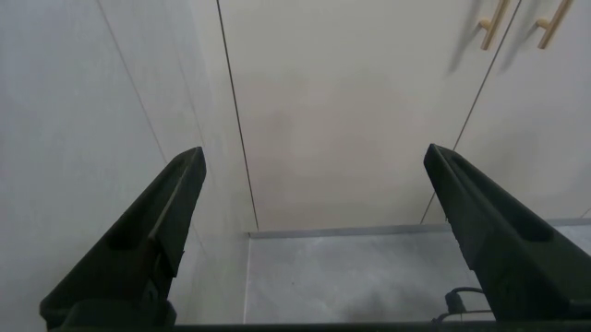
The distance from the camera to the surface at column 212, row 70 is 17 inches.
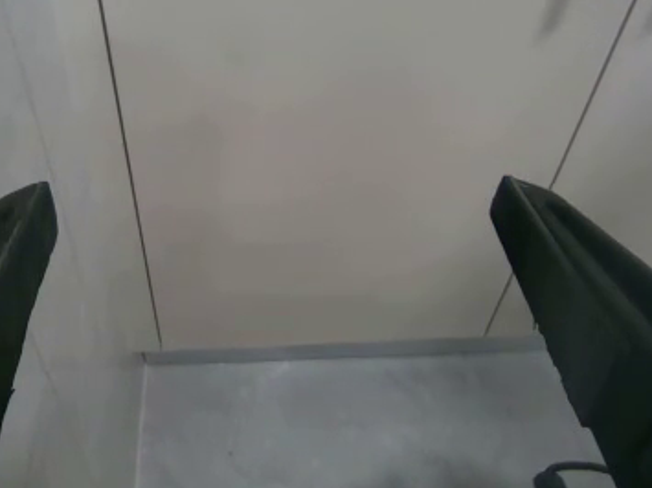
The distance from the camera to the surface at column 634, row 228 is 26 inches.
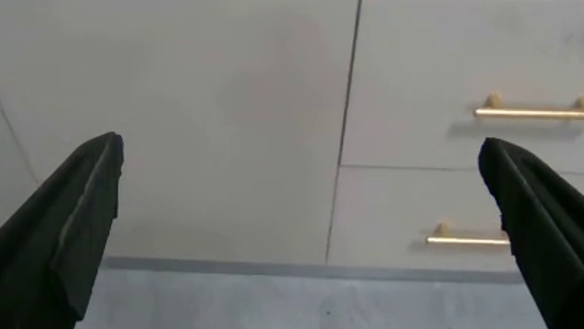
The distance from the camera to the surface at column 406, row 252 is 26 inches.
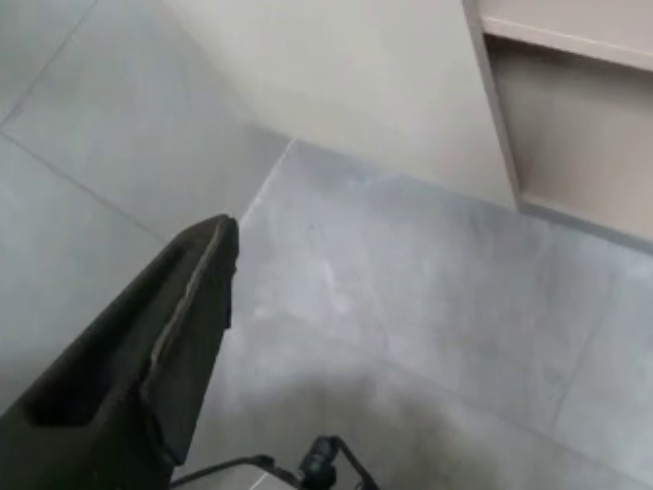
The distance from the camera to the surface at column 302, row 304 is 37 inches.
